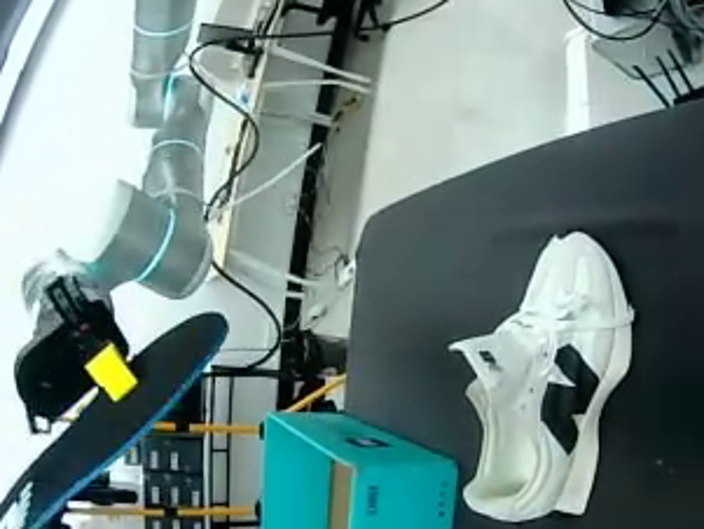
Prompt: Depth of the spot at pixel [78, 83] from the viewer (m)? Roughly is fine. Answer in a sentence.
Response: From the lens, the spot at pixel [78, 83] is about 3.03 meters away.

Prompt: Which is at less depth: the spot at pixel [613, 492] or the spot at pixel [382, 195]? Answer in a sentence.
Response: Of the spot at pixel [613, 492] and the spot at pixel [382, 195], nearest the camera position is the spot at pixel [613, 492].

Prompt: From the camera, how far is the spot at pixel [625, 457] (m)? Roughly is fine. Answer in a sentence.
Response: The spot at pixel [625, 457] sits 0.38 meters from the camera.

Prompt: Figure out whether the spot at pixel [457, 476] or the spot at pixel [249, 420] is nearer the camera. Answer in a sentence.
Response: Measured from the camera, the closer of the spot at pixel [249, 420] and the spot at pixel [457, 476] is the spot at pixel [457, 476].

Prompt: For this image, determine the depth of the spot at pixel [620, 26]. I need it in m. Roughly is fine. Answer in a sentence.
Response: From the lens, the spot at pixel [620, 26] is about 0.97 meters away.

